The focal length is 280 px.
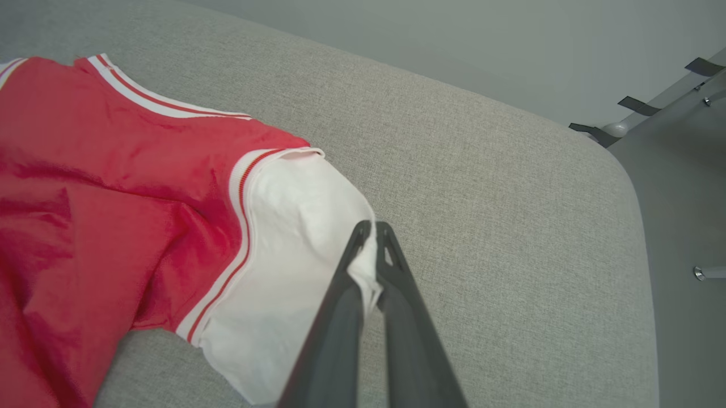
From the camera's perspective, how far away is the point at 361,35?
498 mm

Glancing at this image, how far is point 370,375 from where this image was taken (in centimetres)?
18.2

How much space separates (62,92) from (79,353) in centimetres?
20.6

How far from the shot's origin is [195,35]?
0.28 metres

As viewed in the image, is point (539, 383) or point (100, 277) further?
point (539, 383)

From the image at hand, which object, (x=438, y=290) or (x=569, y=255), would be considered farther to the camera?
(x=569, y=255)

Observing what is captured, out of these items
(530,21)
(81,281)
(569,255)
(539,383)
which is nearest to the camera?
(81,281)

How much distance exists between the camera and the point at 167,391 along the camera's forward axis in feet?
0.54

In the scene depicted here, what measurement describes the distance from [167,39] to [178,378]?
30.3 cm

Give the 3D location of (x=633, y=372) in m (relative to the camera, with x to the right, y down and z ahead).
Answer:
(0.229, 0.142, 0.221)

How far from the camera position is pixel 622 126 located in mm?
487

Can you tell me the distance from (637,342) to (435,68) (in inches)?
18.85

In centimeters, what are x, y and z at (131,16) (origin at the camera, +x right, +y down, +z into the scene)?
(-24.2, -19.8, 27.8)

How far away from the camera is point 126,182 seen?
194mm

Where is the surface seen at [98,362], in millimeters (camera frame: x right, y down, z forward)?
(-159, 95, 159)

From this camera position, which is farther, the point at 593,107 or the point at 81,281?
the point at 593,107

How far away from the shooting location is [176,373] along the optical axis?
0.17 metres

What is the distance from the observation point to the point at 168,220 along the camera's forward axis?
0.19m

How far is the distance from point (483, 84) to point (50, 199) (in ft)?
1.94

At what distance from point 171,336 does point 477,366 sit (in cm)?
20.9

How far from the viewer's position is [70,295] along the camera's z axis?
0.541ft

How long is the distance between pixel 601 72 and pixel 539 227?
1.169 ft

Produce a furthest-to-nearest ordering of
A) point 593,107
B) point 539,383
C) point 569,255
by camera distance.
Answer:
point 593,107 → point 569,255 → point 539,383
